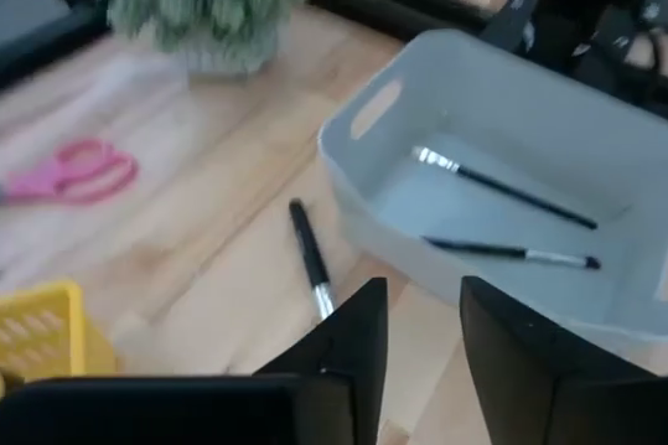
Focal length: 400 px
- Give the sideways, vertical and forward/back distances from the fingertips to the grey plastic bin seen at <638, 149>. Use cm. Answer in JSON. Use signs: + is right and down and forward.
- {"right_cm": 14.4, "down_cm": -1.6, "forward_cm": 15.6}
- what sideways move puts the gripper in line with the thin dark paintbrush seen at <310, 258>, in cm? Answer in JSON. Use signs: + is right.
- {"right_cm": -6.3}
- The thin dark paintbrush seen at <310, 258>: how far in front of the fingers, along the direction the hand points, in cm? Answer in JSON.
- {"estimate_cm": 13.6}
